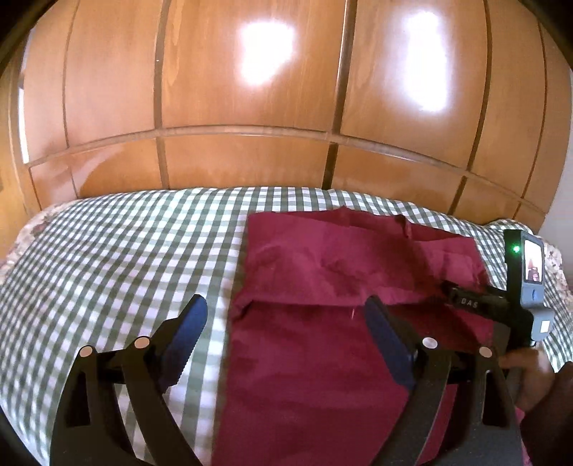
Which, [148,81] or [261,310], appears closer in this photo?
[261,310]

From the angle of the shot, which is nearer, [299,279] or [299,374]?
[299,374]

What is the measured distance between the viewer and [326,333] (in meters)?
0.210

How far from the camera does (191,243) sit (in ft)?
1.027

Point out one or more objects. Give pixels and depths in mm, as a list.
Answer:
- wardrobe [287,108]: 375 mm

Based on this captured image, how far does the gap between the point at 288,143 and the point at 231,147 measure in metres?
0.119

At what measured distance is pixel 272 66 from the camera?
320mm

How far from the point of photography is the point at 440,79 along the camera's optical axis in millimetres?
305

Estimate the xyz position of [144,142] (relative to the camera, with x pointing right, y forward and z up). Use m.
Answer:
(-0.335, 0.394, 0.219)

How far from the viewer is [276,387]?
0.163 metres

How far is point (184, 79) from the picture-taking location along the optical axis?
12.65 inches

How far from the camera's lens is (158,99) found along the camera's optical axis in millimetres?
339

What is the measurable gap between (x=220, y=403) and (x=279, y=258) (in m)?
0.180

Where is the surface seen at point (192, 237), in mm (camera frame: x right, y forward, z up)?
(-153, 323, -2)

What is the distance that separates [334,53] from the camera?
302 millimetres

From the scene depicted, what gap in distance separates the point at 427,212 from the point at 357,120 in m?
0.254

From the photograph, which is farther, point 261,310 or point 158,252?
point 158,252

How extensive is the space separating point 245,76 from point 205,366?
1.494 ft
